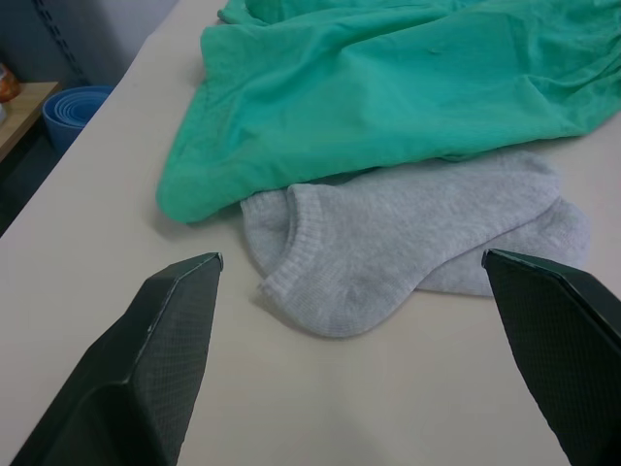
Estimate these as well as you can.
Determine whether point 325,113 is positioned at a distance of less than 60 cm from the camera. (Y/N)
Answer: Y
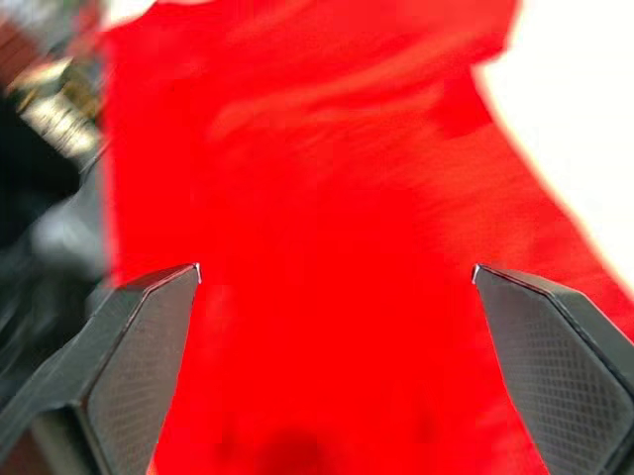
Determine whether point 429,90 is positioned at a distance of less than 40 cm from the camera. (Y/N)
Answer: Y
